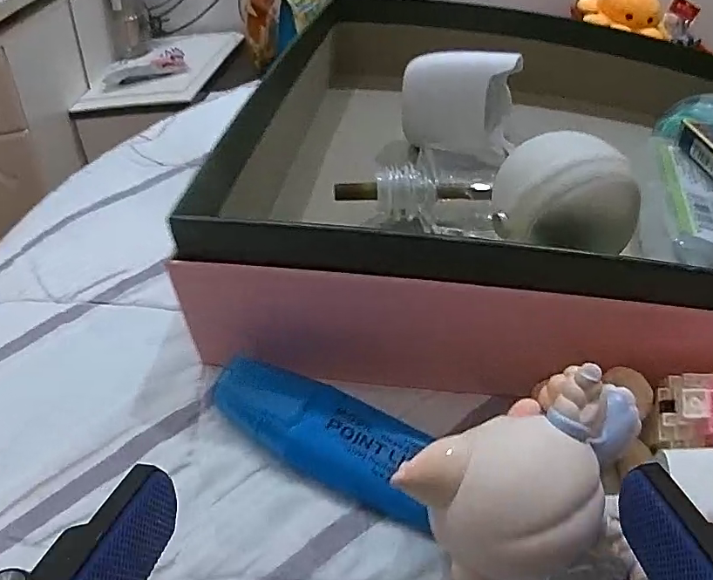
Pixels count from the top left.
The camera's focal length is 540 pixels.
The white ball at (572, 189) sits 13.6 centimetres from the camera.
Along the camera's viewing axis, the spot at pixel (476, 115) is 22.2 centimetres out.
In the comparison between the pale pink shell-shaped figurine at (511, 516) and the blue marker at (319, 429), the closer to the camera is the pale pink shell-shaped figurine.
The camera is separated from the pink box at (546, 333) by 13.8 centimetres.
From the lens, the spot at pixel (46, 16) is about 83.1 centimetres away.
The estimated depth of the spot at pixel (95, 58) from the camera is 103.8 centimetres.
